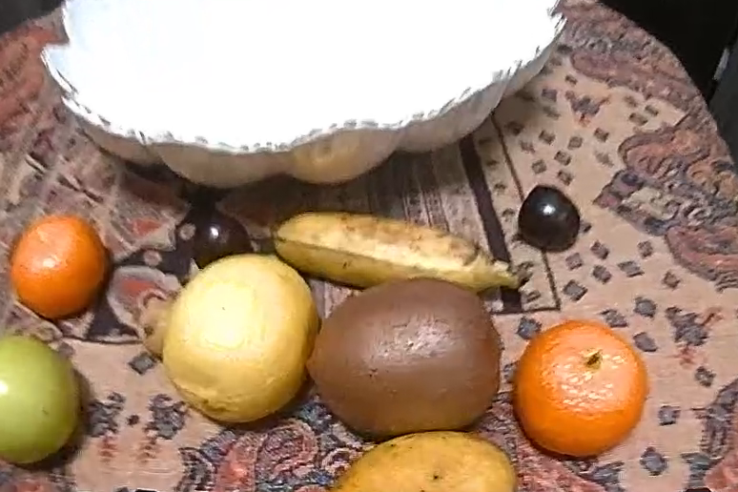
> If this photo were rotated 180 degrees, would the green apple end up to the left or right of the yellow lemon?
right
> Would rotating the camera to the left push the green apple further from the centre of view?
no
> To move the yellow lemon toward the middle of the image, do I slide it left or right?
right
